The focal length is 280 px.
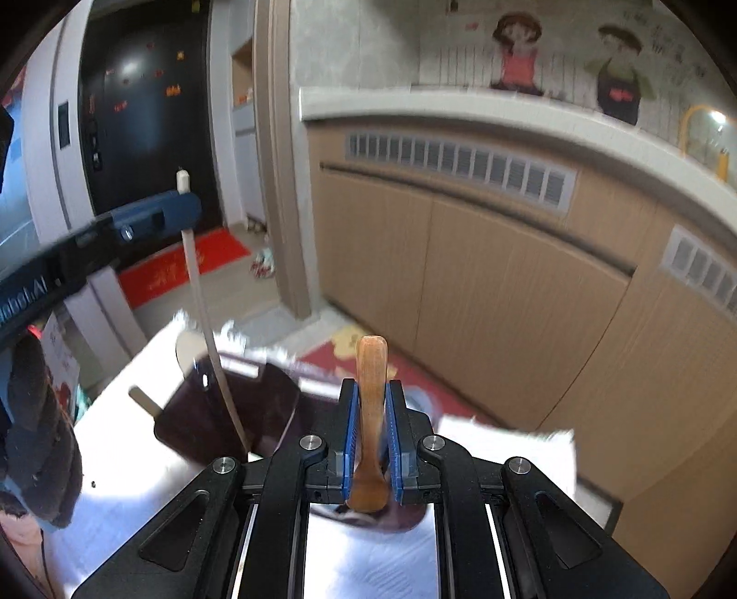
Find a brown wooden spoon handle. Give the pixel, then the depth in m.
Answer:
(371, 415), 0.121 m

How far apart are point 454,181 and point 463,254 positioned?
15.9cm

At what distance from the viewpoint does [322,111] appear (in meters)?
0.661

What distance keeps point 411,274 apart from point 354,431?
67.2cm

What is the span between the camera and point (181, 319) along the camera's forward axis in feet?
1.292

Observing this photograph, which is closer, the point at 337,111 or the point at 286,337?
the point at 337,111

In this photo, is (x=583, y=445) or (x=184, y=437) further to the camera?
(x=583, y=445)

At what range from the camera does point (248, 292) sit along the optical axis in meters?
1.360

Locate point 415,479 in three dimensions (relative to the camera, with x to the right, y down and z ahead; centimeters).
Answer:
(1.3, 4.8, 7.1)

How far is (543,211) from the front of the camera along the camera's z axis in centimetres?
40.9

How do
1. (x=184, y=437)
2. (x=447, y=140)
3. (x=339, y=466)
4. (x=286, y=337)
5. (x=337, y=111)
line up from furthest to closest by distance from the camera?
(x=286, y=337), (x=337, y=111), (x=447, y=140), (x=184, y=437), (x=339, y=466)

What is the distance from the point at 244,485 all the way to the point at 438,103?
0.601m

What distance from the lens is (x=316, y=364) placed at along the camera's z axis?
1008 mm

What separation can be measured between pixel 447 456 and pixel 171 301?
1.687 meters

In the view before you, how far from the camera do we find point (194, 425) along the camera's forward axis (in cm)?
16.4

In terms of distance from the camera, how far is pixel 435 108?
0.437m

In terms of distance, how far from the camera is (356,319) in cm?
109.4

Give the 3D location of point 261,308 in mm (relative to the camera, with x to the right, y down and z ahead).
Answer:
(-503, -22, 1265)
